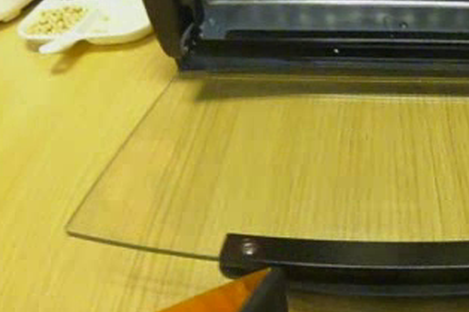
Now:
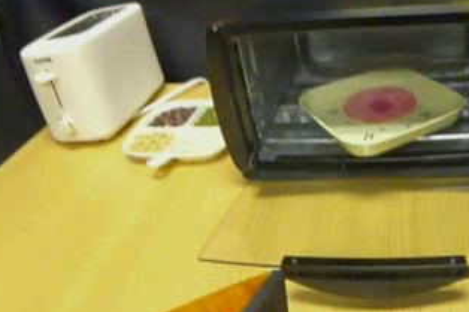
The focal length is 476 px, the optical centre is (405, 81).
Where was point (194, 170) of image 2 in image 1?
[110, 58]
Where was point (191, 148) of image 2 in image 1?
[111, 25]
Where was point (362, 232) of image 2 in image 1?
[365, 163]
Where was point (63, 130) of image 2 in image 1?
out of view
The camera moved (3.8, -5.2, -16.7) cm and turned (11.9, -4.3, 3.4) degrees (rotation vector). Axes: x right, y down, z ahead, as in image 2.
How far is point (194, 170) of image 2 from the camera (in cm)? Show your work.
Same point in image 1: (110, 58)
Lens distortion: too large to triangulate
Estimated depth ≈ 48.1 cm
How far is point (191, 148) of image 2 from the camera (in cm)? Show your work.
Same point in image 1: (111, 25)
Lens distortion: too large to triangulate
Estimated depth ≈ 50.2 cm
